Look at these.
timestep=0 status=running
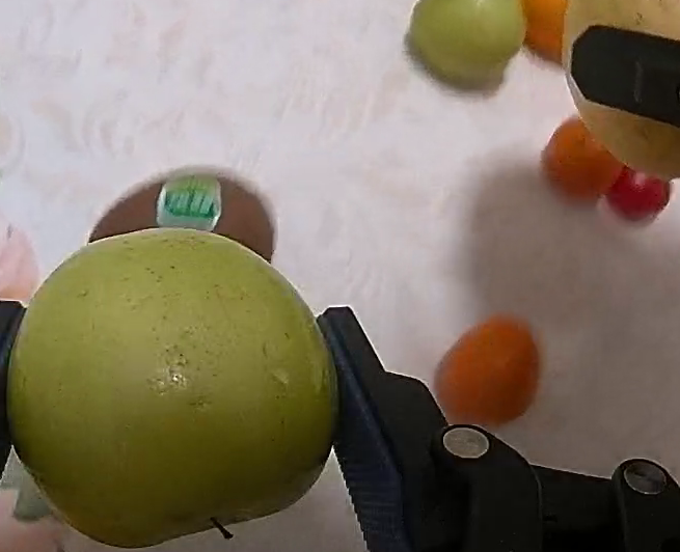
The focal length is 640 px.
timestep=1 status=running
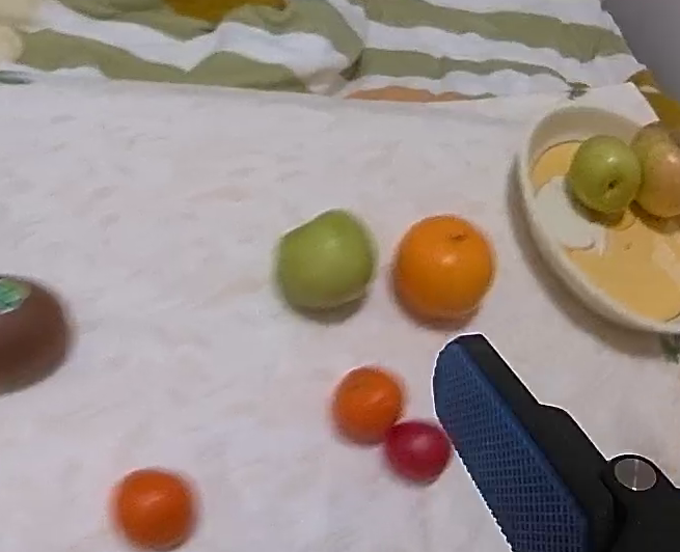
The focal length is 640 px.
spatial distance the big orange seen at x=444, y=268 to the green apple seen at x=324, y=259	6.6 centimeters
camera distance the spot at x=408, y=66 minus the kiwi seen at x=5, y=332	53.1 centimeters
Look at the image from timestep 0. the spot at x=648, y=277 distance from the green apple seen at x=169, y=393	26.1 centimeters
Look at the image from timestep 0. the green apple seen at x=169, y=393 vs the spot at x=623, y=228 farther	the spot at x=623, y=228
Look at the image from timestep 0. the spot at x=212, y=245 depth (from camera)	10.0 centimeters
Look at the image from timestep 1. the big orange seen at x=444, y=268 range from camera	34.2 centimeters
